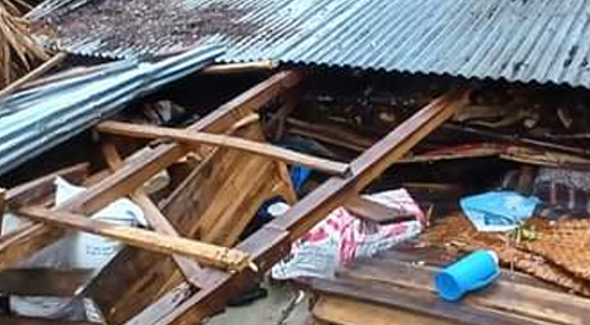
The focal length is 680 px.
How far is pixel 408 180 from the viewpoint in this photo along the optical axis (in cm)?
469

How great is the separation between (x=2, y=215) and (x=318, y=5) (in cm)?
289

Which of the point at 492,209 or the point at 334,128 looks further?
the point at 334,128

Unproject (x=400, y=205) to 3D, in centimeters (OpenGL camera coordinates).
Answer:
(60, -24, -388)

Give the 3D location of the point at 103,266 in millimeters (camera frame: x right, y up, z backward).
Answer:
(-926, -505, -3362)

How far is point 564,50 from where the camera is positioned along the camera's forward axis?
3.65 meters

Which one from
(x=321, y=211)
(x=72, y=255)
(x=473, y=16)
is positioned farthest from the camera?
(x=473, y=16)

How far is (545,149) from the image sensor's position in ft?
13.1

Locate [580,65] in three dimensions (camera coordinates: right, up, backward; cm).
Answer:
(147, 50, -348)

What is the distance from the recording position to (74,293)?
3.53 m

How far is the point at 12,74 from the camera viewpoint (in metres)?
5.12

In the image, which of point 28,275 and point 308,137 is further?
point 308,137

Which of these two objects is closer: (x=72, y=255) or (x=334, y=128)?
(x=72, y=255)

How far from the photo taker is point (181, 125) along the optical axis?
16.4 feet

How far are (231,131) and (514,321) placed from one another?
6.20ft

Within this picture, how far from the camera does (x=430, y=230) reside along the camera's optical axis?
3714 mm

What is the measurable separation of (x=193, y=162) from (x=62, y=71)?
6.13 feet

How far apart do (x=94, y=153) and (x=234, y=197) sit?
1.13m

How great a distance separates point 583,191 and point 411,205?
3.19ft

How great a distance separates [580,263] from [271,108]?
2509 mm

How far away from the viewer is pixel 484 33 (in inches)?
159

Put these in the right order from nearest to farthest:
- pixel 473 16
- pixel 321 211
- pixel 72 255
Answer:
pixel 321 211 < pixel 72 255 < pixel 473 16

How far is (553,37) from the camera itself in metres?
3.81
